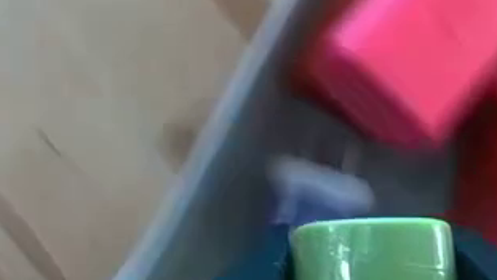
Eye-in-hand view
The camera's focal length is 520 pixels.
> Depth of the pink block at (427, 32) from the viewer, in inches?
Maybe 4.3 in.
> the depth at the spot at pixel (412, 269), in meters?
Approximately 0.077 m.
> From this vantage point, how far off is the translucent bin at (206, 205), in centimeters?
Depth: 16.0 cm.
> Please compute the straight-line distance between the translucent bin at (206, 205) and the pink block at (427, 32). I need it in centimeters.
Around 8.4 cm.
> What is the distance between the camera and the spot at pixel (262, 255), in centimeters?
The spot at pixel (262, 255) sits about 8.9 cm away.
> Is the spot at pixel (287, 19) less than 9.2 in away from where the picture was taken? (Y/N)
Y.
